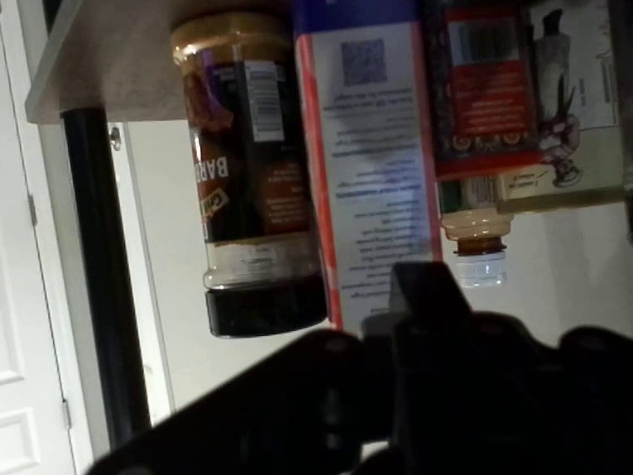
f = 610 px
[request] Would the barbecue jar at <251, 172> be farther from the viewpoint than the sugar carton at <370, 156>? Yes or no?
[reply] Yes.
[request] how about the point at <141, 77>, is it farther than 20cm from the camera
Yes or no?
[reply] Yes.
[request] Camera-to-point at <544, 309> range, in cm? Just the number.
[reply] 56.0
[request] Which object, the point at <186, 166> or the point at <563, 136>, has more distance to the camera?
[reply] point at <186, 166>
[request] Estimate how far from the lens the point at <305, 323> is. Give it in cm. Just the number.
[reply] 26.6
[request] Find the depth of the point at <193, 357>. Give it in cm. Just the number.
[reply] 150.0
